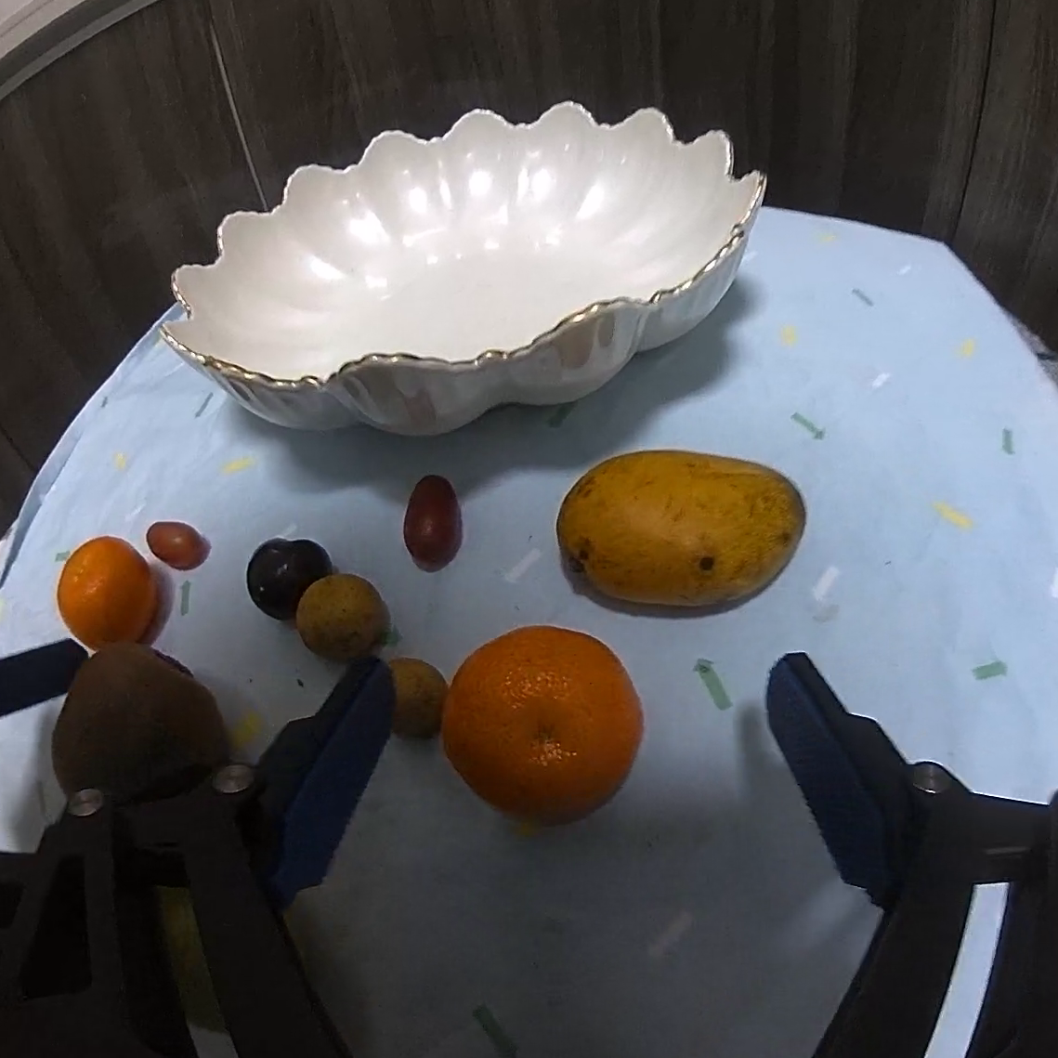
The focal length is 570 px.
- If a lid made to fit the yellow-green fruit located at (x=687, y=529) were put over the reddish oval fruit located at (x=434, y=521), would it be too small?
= no
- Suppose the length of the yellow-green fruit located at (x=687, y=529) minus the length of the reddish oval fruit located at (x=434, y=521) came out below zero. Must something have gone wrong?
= yes
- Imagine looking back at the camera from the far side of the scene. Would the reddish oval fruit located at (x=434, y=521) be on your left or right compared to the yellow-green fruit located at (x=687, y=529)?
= right
